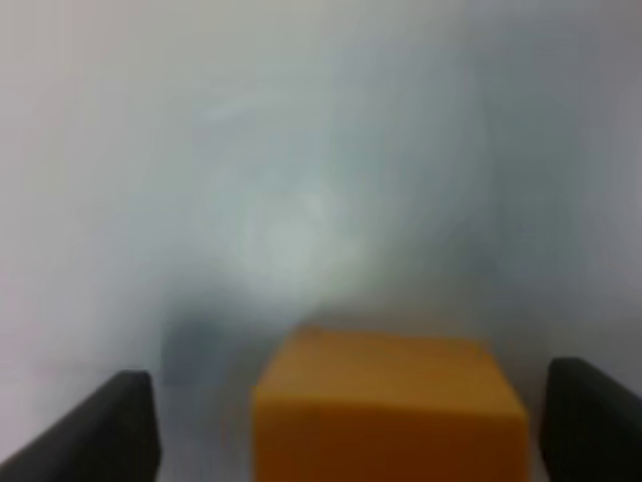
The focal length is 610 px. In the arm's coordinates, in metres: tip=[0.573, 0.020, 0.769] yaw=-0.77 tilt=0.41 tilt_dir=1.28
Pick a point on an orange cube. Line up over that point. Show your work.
Orange cube: pixel (390, 412)
Where the gripper would land: (335, 394)
Error right in the picture ~ 0.012 m
Error up in the picture ~ 0.005 m, ignoring height (the point only appears below the landing spot because of the viewpoint)
Picture right, in the arm's axes = (cos(yaw), sin(yaw)) = (cos(-0.77), sin(-0.77)) = (0.718, -0.696)
Picture up, in the arm's axes = (-sin(yaw), cos(yaw)) = (0.696, 0.718)
Move = error right * picture right + error up * picture up = 0.012 * (0.718, -0.696) + 0.005 * (0.696, 0.718) = (0.012, -0.005) m
New position = tip + move = (0.573, 0.020) + (0.012, -0.005) = (0.585, 0.015) m
Length of the move = sqrt(0.012**2 + (-0.005)**2) = 0.013 m
Lined up before the move (within 0.02 m)? 0.013 < 0.02, so yes
